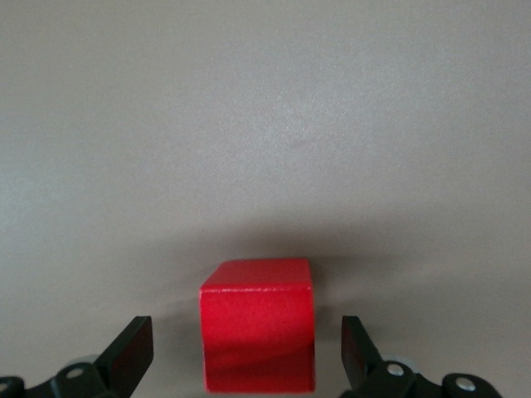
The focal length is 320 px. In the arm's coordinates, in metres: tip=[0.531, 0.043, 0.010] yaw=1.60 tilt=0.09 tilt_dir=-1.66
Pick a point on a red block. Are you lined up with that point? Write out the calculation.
Red block: pixel (258, 336)
Where the gripper would land: (247, 324)
Error right in the picture: about 0.010 m
Error up in the picture: about 0.014 m (measured parallel to the ground, though from here the point appears below the landing spot)
Picture right, in the arm's axes = (cos(yaw), sin(yaw)) = (cos(1.60), sin(1.60)) = (-0.029, 1.000)
Picture up, in the arm's axes = (-sin(yaw), cos(yaw)) = (-1.000, -0.029)
Move = error right * picture right + error up * picture up = 0.010 * (-0.029, 1.000) + 0.014 * (-1.000, -0.029) = (-0.014, 0.010) m
Goal = tip + move = (0.531, 0.043) + (-0.014, 0.010) = (0.517, 0.053) m
Distance to move = sqrt((-0.014)^2 + 0.010^2) = 0.017 m
Lined up (within 0.02 m)? 0.017 < 0.02, so yes
